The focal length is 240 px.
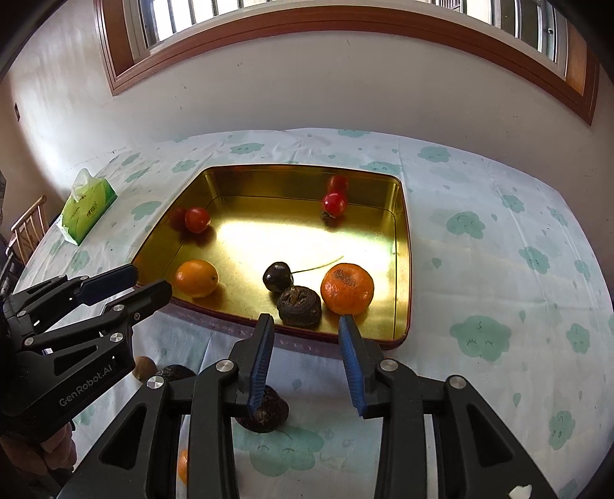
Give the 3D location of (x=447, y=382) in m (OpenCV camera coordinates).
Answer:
(0.049, 0.042, 0.064)

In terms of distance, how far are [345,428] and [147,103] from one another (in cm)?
94.1

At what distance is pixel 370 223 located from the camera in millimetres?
251

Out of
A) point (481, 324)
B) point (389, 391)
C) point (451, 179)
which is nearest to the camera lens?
point (389, 391)

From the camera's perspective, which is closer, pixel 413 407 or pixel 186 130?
pixel 413 407

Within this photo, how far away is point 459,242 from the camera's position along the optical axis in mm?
227

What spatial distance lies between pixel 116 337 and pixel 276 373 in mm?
119

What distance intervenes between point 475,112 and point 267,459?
2.261 ft

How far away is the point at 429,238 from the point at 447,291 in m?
0.067

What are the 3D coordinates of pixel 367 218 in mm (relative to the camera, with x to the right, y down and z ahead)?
(68, -47, 256)

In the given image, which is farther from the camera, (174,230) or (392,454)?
(174,230)

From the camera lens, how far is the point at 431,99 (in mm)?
386

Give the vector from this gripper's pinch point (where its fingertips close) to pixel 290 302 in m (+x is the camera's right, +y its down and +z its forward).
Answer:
(-0.013, -0.005, 0.047)

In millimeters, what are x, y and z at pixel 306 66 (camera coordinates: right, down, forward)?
(0, -444, 405)

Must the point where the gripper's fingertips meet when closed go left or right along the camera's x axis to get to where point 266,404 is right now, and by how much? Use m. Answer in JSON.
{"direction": "left", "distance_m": 0.026}

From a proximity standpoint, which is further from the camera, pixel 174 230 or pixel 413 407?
pixel 174 230

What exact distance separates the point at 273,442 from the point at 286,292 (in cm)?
11.7

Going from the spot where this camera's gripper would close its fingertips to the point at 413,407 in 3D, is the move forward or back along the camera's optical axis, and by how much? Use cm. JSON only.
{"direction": "back", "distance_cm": 7.5}

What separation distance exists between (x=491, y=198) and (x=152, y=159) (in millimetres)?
687

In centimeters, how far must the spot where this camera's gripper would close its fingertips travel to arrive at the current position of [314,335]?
0.9

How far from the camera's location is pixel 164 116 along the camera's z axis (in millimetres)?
564

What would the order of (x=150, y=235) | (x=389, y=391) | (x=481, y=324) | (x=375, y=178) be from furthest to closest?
(x=375, y=178) > (x=150, y=235) > (x=481, y=324) > (x=389, y=391)

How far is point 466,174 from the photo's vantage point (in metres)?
0.310

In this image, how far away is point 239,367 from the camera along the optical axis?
3.02 inches

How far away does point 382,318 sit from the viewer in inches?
7.25

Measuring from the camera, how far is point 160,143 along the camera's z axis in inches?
19.38

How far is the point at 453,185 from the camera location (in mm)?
292
